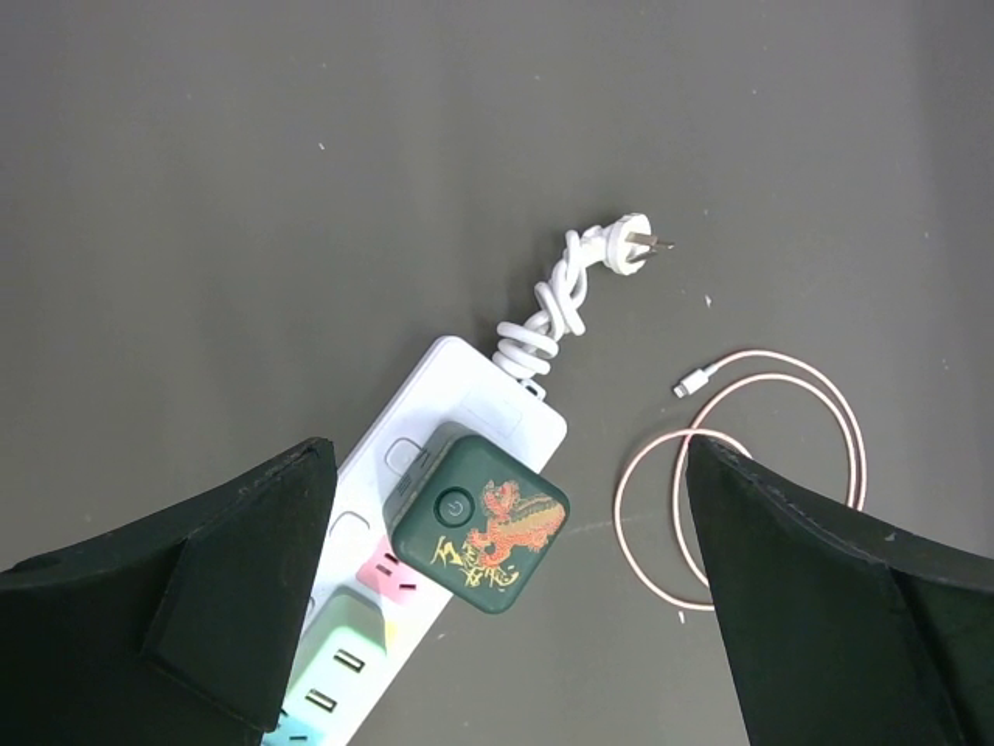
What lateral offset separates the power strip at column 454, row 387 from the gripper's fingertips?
Left by 2.6 centimetres
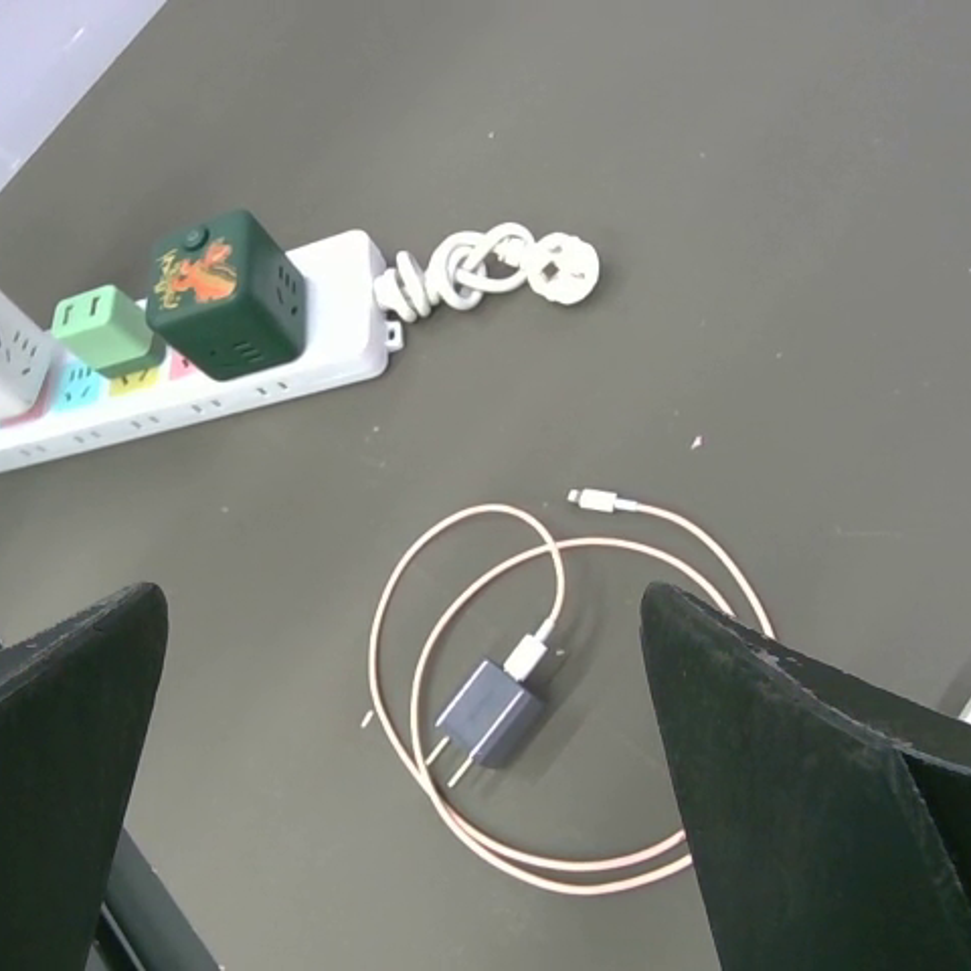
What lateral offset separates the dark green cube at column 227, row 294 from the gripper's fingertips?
Left by 8.4 centimetres
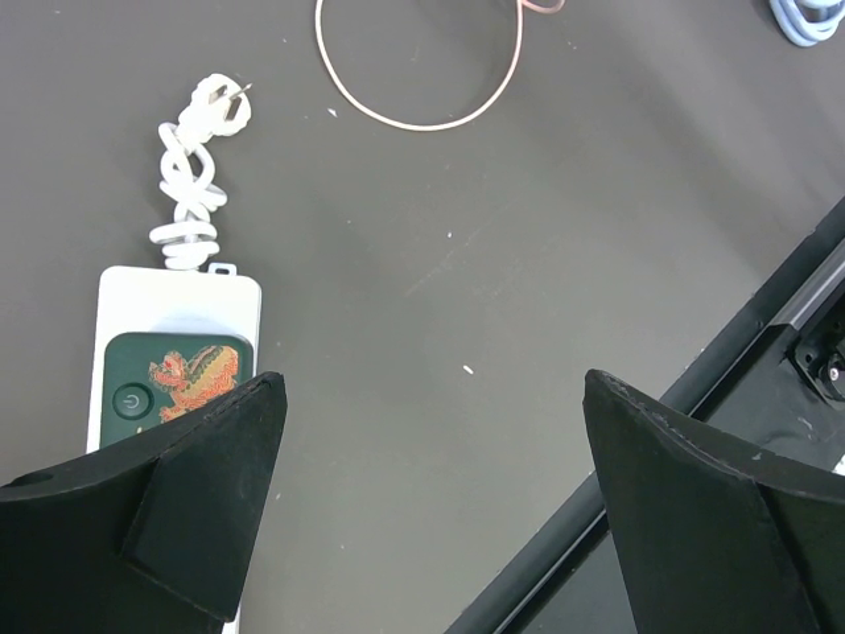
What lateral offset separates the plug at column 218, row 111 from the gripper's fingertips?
Left by 12.0 centimetres
